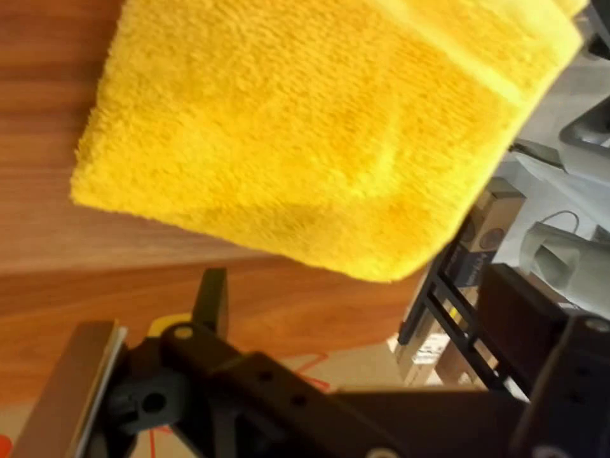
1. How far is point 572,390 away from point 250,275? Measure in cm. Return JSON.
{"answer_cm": 18.7}
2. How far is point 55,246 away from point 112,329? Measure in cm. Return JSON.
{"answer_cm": 11.9}
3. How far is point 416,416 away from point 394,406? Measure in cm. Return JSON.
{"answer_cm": 0.5}
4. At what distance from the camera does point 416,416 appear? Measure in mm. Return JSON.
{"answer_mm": 87}
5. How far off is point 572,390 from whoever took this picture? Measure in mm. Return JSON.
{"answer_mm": 86}
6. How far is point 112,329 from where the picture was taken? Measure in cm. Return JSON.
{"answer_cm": 11.0}
